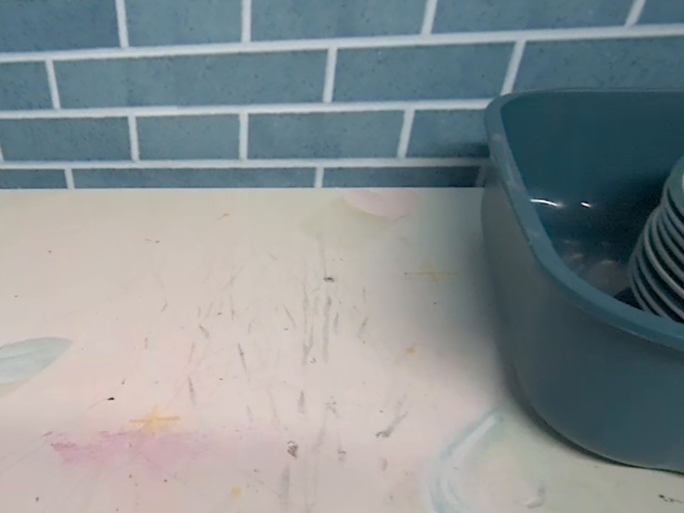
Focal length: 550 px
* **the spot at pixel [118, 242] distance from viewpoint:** 37.1 cm
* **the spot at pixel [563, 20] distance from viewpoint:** 46.0 cm
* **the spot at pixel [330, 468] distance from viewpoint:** 23.6 cm
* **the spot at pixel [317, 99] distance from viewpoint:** 46.2 cm
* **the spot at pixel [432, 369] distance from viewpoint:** 29.7 cm
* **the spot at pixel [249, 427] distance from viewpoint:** 24.8 cm
